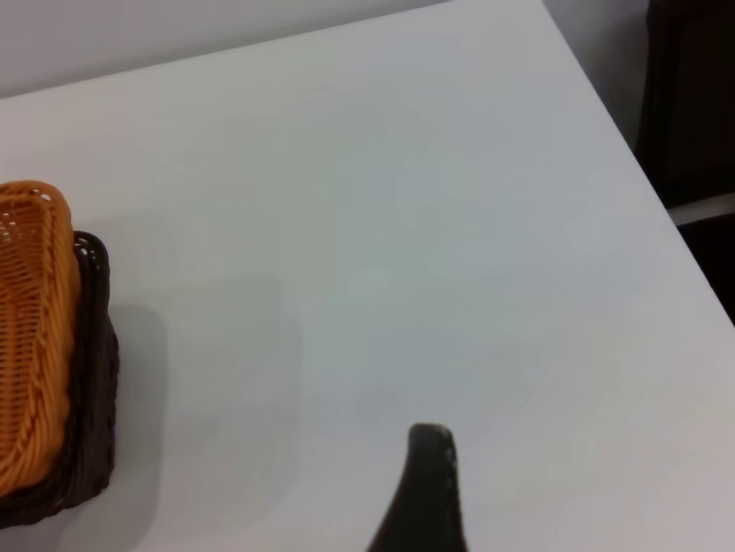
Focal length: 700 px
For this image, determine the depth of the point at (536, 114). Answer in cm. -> 64.4 centimetres.
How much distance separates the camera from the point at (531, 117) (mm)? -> 642 millimetres.
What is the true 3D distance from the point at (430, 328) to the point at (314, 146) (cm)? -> 22.2 centimetres.
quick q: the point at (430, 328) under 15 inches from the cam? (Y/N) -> N.
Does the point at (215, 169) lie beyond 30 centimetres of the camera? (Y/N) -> Y.
